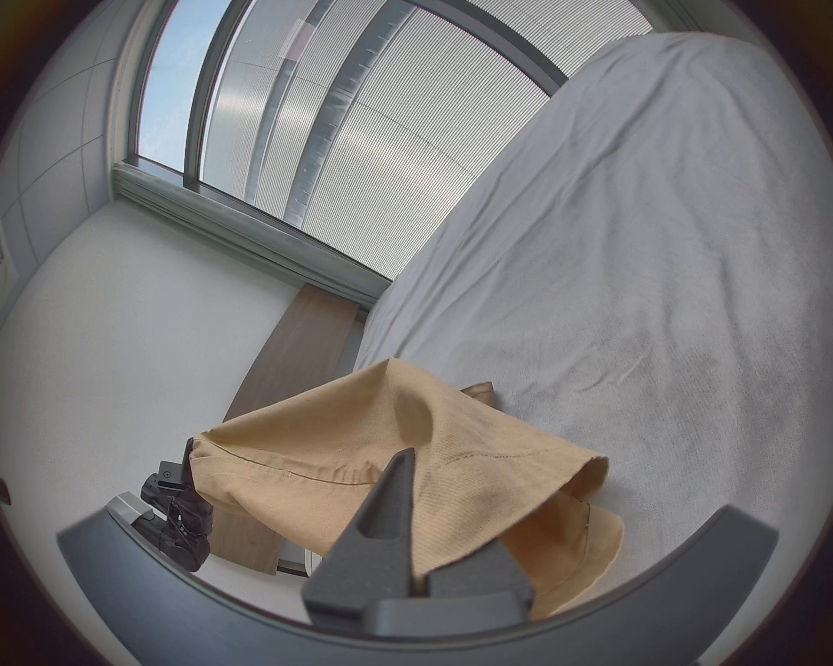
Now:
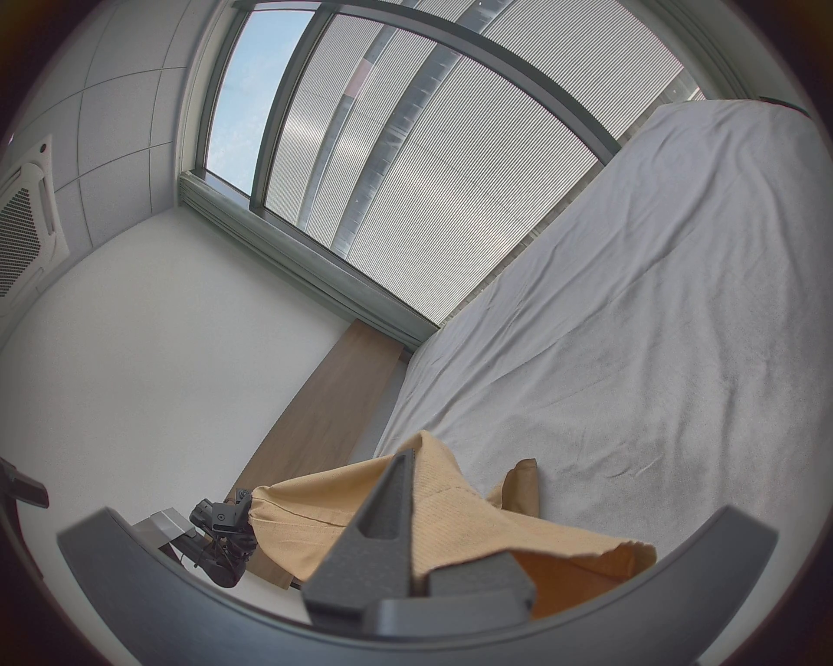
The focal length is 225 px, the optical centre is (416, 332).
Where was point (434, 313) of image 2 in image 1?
[389, 269]
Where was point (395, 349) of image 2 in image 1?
[349, 310]
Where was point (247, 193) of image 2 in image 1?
[180, 170]
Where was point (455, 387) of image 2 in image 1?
[406, 331]
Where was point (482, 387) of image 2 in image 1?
[431, 323]
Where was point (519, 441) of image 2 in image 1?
[469, 368]
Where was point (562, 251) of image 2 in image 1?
[507, 176]
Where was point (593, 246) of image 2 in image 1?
[538, 163]
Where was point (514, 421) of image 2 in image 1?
[463, 348]
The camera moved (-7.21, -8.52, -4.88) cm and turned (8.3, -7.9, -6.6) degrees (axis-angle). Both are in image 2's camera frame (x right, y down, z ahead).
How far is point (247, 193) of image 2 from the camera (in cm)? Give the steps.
Same point in image 1: (180, 170)
Lens distortion: too large to triangulate
Depth ≈ 134.9 cm
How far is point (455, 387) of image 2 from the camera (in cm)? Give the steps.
Same point in image 1: (406, 331)
Lens distortion: small
With the camera's turn undone = (406, 331) rotated by (-8.3, 7.9, 6.6) degrees = (435, 364)
Parallax in y = 364 - 387 = -23 px
Pixels from centre = 364 - 332 = 32 px
Depth = (focal length · move down - pixels from centre · move ahead) / parallax = (225 · (-8.52) - 32 · (-4.88)) / (-23) = (-1917 - (-156.16)) / (-23) = -1760.84 / (-23) = 76.6 cm
